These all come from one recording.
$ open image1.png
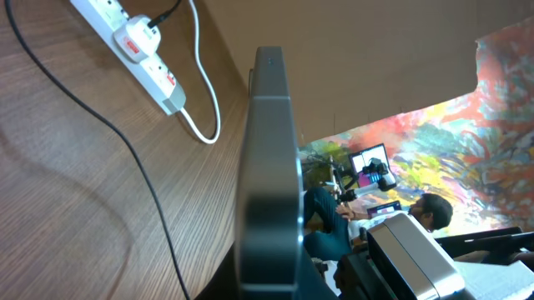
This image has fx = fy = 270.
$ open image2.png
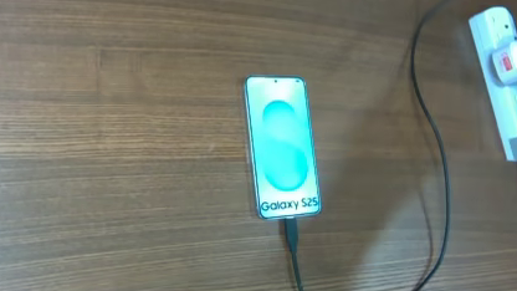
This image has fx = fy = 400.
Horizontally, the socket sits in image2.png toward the right.
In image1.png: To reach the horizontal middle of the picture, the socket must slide right.
